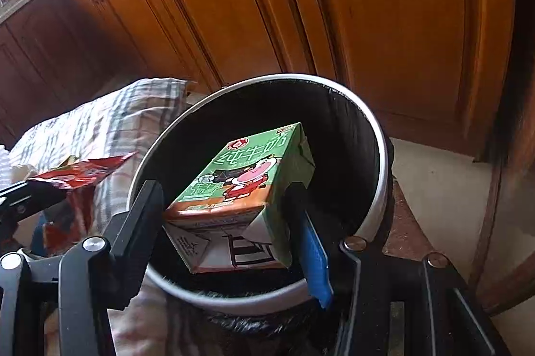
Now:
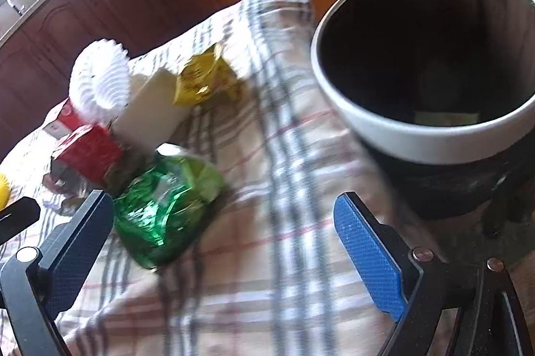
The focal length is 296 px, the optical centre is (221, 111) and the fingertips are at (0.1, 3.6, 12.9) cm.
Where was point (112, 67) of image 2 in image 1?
out of view
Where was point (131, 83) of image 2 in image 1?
[13, 177]
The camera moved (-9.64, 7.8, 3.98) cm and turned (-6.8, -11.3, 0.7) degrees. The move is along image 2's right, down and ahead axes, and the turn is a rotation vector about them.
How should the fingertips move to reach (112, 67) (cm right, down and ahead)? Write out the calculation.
In image 1: out of view, so can't triangulate
Estimated depth ≈ 27.2 cm
Right of the camera ≈ -10.7 cm
Down from the camera ≈ -4.3 cm
Offset = (right, down, depth) - fingertips = (-10.7, -4.3, 27.2) - (0.1, 3.6, 12.9) = (-10.8, -7.9, 14.3) cm
Is that point where the fingertips would close? no
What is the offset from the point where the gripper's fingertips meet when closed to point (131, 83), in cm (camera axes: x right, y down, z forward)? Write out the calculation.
In image 1: (13, 177)
Lens distortion: too large to triangulate
Estimated depth ≈ 29.0 cm
Right of the camera ≈ -9.2 cm
Down from the camera ≈ -2.8 cm
Offset = (right, down, depth) - fingertips = (-9.2, -2.8, 29.0) - (0.1, 3.6, 12.9) = (-9.3, -6.4, 16.1) cm
Is that point where the fingertips would close? no
